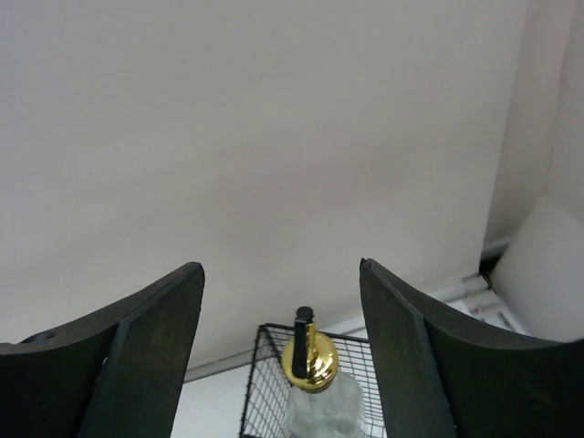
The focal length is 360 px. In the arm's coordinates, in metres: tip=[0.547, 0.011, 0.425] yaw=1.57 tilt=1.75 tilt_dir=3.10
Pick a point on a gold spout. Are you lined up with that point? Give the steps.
Gold spout: at (310, 361)
Spot straight below the gripper: (319, 381)
Gap right in the picture ~ -0.003 m
Gap up in the picture ~ 0.006 m
Picture right, in the arm's axes = (cos(yaw), sin(yaw)) = (cos(1.57), sin(1.57)) = (0.001, 1.000)
Picture up, in the arm's axes = (-sin(yaw), cos(yaw)) = (-1.000, 0.001)
Move = gap right * picture right + gap up * picture up = -0.003 * (0.001, 1.000) + 0.006 * (-1.000, 0.001) = (-0.006, -0.003) m
Target = tip + move = (0.547, 0.011) + (-0.006, -0.003) = (0.541, 0.008) m
Length of the move = sqrt((-0.006)**2 + (-0.003)**2) = 0.007 m
Lined up (within 0.02 m)? 0.007 < 0.02, so yes
